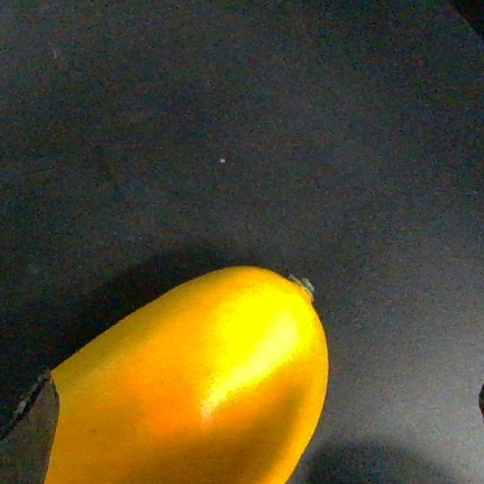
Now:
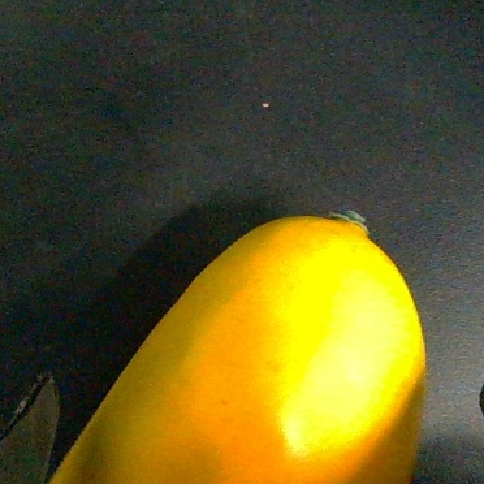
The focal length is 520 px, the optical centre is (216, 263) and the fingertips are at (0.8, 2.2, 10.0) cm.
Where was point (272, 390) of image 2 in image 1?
[201, 384]
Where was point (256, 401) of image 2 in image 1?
[187, 388]
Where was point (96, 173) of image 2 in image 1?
[81, 211]
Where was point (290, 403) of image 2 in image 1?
[213, 396]
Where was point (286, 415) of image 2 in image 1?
[208, 404]
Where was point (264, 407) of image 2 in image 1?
[193, 394]
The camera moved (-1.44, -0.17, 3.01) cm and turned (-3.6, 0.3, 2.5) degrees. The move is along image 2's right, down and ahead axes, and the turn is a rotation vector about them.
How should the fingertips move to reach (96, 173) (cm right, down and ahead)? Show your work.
Match in image 1: (81, 211)
Lens distortion: small
Corrected for the turn = (81, 211) rotated by (3.6, -0.3, -2.5) degrees = (74, 184)
Disparity in x = 74 - 96 = -22 px
Pixels from centre = 74 - 216 = -142 px
Depth = (focal length · move right - pixels from centre · move ahead) / disparity = (520 · (-1.44) - (-142) · 3.01) / (-22) = (-748.8 - (-427.42)) / (-22) = -321.38 / (-22) = 14.6 cm
Right of the camera = (x - centre x) · depth / focal length = (96 - 216) · 14.6 / 520 = -3.4 cm
Down from the camera = (y - centre y) · depth / focal length = (173 - 263) · 14.6 / 520 = -2.5 cm
From the fingertips = (right, down, depth) - fingertips = (-3.4, -2.5, 14.6) - (0.8, 2.2, 10.0) = (-4.2, -4.7, 4.6) cm
Would closing now pinch that exact spot? no
